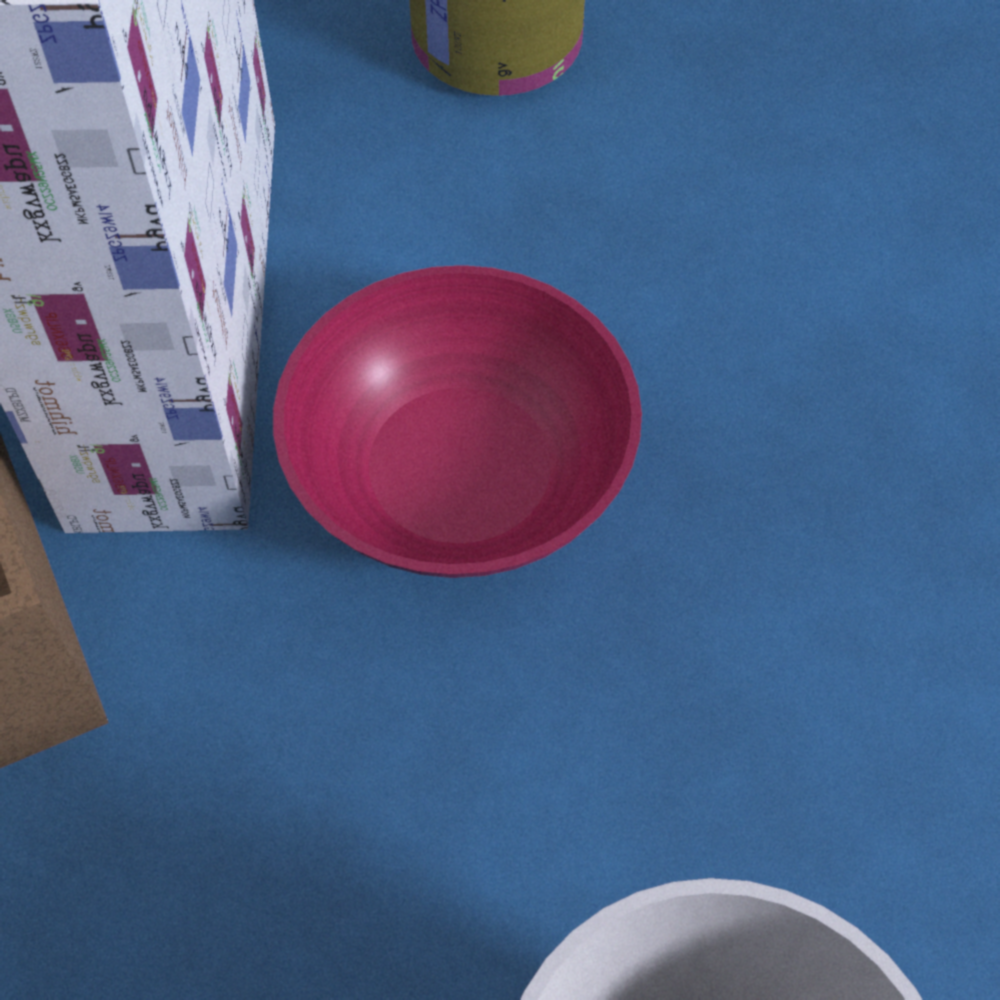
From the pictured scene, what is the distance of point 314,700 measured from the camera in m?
0.438

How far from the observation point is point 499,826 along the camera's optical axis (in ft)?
1.375

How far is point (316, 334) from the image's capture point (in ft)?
1.511

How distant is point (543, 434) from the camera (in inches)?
18.79

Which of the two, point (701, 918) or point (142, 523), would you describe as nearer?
point (701, 918)

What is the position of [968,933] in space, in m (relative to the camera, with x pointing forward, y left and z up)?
(0.405, -0.122, -0.112)

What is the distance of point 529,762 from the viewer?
42.8 centimetres

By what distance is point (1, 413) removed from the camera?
486 millimetres

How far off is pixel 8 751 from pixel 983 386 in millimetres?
311

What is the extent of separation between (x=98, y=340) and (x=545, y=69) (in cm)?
22.6

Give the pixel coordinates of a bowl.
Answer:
(457,420)

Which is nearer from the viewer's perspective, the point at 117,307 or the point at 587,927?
the point at 587,927

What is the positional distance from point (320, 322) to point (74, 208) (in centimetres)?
13.0

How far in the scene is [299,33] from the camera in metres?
0.569

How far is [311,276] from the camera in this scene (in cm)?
51.3

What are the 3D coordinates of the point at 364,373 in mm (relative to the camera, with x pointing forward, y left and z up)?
(477, 41, 39)

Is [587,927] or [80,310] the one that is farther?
[80,310]

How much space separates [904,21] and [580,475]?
9.33 inches
